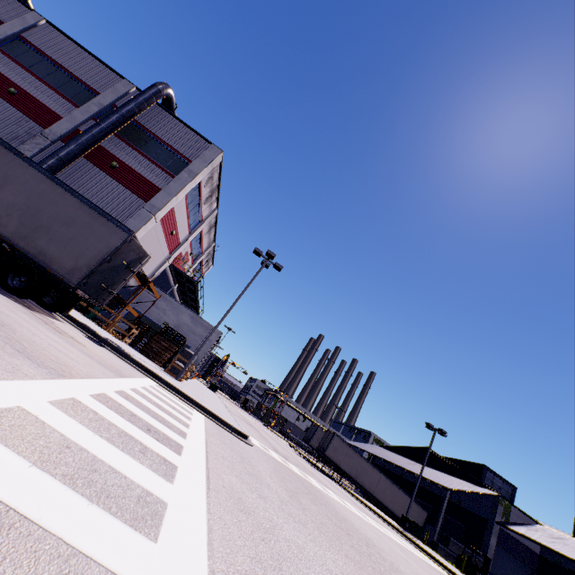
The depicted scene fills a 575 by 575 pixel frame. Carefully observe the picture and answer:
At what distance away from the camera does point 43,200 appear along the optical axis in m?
10.4

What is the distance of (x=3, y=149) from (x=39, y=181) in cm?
179

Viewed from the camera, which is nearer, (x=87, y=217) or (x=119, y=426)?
(x=119, y=426)

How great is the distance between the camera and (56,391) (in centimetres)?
406

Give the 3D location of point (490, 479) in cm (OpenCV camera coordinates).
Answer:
(2396, 2268, 3400)

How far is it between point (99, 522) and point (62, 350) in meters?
5.82

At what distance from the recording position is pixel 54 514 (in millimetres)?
1961

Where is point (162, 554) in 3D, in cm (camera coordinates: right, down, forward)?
(-100, 212, 229)

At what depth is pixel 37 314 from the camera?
352 inches

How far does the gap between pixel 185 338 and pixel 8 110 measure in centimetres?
1910

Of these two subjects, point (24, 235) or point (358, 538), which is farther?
point (24, 235)

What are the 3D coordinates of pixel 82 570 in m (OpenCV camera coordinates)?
(-1.22, 1.67, 1.70)

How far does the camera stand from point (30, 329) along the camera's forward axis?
21.4 ft

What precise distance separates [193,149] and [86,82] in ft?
28.9

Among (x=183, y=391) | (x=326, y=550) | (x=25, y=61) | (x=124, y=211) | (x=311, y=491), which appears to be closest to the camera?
(x=326, y=550)

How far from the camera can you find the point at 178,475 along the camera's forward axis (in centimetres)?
406

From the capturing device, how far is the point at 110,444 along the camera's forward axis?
141 inches

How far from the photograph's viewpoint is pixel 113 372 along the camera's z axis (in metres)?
8.20

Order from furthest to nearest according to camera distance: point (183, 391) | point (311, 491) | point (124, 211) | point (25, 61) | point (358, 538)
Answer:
1. point (25, 61)
2. point (124, 211)
3. point (183, 391)
4. point (311, 491)
5. point (358, 538)

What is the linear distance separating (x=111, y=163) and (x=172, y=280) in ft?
48.9

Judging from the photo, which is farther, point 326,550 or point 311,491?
point 311,491

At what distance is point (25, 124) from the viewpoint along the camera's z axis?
18859 millimetres

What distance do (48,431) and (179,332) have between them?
21352 mm
